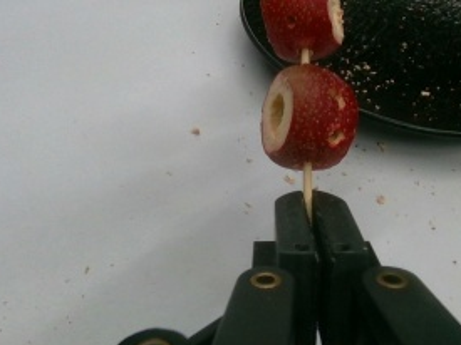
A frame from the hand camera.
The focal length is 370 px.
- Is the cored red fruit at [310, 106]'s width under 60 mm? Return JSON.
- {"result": true}
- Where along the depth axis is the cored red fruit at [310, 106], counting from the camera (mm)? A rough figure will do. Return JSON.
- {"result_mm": 89}
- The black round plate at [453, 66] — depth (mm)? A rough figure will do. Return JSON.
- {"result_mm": 231}
